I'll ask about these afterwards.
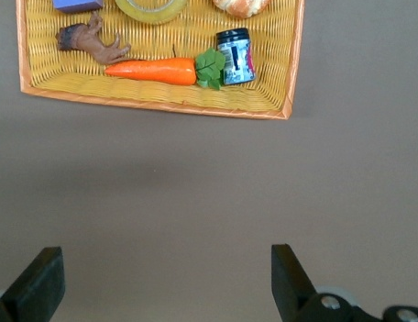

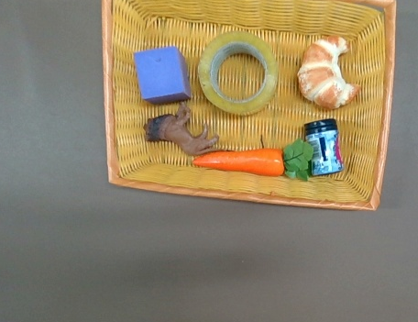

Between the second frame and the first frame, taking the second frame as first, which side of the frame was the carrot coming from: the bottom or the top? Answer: the bottom
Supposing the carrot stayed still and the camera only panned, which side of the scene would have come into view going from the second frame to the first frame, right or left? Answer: right
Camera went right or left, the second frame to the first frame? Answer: right
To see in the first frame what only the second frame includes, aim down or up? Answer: up
